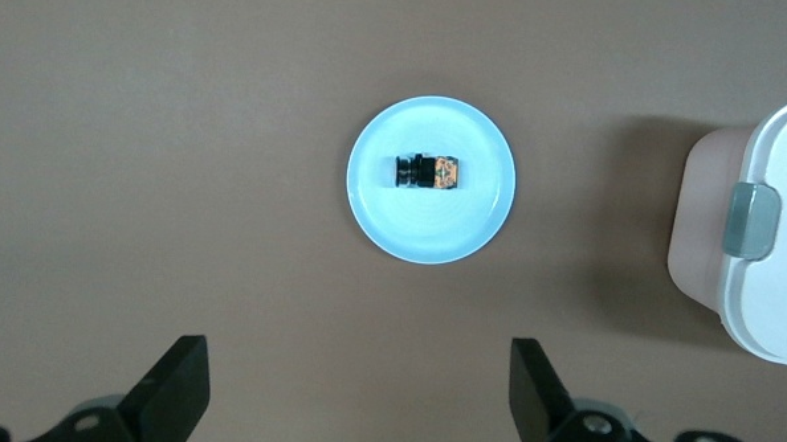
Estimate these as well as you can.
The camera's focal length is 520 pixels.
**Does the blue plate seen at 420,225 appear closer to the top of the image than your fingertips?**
yes

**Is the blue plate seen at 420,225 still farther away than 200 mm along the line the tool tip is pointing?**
yes

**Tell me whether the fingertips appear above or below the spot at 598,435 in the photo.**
above

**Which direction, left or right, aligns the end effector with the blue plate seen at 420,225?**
right

